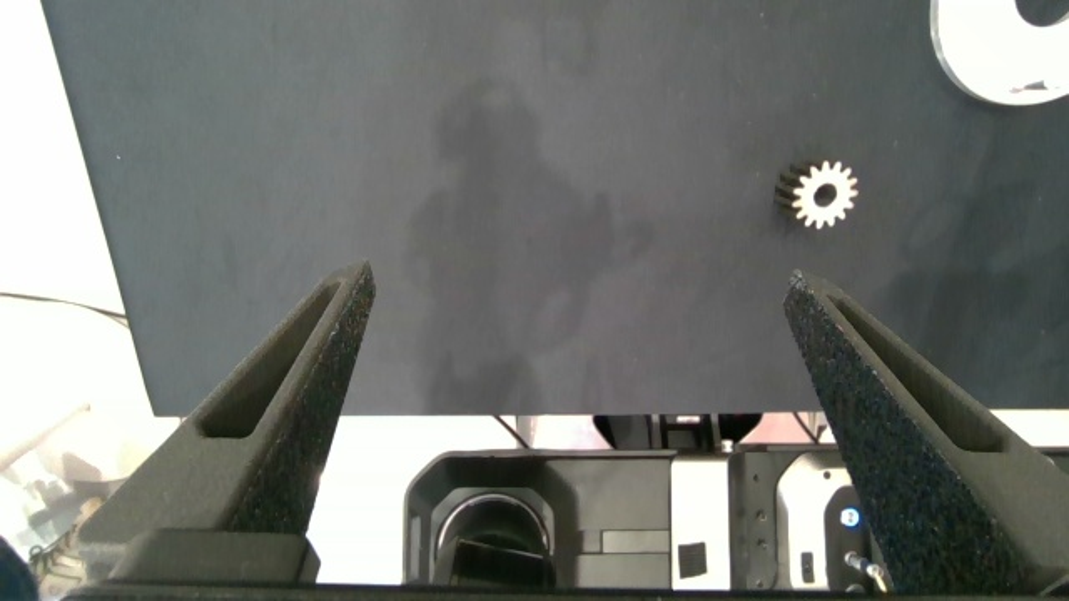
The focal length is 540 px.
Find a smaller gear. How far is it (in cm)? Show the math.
Location: (814, 191)
Edges: (813, 164), (821, 225)
Span in pixels = √((821 − 813)² + (225 − 164)²) = 62 px
Actual span ≈ 4.0 cm
Distance = focal length × actual span / span in pixels = 540 × 4.0 / 62 = 34.8 cm
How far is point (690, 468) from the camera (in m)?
0.482
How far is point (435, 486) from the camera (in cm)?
45.8
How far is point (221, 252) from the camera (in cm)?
35.6
